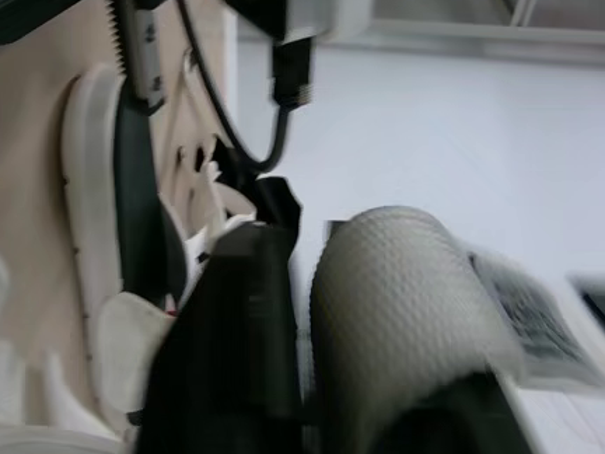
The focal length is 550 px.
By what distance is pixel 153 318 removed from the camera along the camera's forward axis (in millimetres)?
309

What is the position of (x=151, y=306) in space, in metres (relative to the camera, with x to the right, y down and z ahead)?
(-0.087, 0.046, 0.311)

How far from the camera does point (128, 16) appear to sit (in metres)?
0.158

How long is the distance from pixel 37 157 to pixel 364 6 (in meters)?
0.169

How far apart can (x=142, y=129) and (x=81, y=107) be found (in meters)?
0.044

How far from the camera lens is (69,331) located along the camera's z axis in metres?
0.301

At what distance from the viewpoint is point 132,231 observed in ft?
0.945

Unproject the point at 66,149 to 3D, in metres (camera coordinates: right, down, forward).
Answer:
(-0.112, -0.037, 0.249)

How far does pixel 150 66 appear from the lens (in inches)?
7.01

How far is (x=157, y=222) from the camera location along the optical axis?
333mm

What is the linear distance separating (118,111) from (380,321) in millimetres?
226

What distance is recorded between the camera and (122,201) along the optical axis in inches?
10.63

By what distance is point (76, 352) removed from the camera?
1.035ft

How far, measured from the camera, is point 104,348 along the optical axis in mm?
319

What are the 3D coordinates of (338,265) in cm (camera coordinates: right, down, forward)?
(0.4, 0.5, 6.9)

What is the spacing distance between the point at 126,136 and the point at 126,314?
10.2 centimetres

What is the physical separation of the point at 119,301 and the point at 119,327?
20mm
